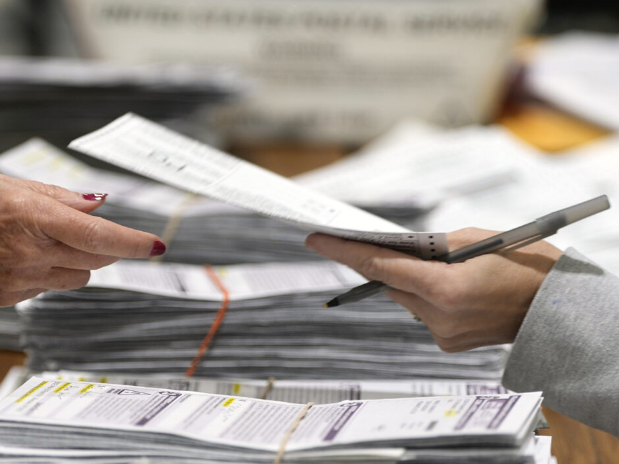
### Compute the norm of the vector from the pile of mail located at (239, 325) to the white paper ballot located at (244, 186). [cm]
Around 9.7 centimeters.

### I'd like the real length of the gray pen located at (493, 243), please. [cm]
Around 13.4 centimeters.

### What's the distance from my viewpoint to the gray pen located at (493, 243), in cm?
Around 50.1 centimeters.

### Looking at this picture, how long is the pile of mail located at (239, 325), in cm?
Around 25.1 centimeters.

